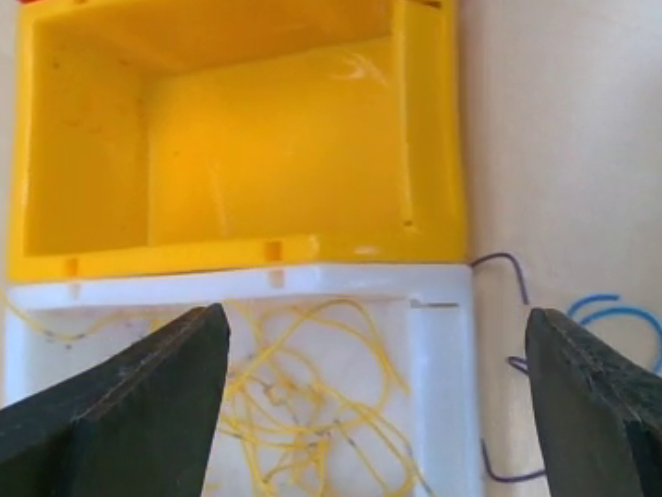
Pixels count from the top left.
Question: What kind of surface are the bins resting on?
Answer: A plain, pale beige surface

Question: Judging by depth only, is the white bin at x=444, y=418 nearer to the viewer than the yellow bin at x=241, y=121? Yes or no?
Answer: Yes

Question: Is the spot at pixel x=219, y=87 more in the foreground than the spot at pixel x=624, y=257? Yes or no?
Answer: No

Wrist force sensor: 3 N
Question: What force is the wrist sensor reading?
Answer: 3 N

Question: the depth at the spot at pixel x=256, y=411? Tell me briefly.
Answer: 13 in or so.

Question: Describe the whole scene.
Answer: A yellow bin and a white bin sit next to each other on a pale surface, seen from above. The yellow one is empty, while the white one holds a loose tangle of thin yellow strands. Blue and dark purple strands lie on the surface to the right, and two dark gripper fingers reach in from the lower part of the view.

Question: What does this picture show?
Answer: A gripper is held over an empty yellow bin and a white bin with tangled yellow strands in it, with some blue and purple strands lying to the right.

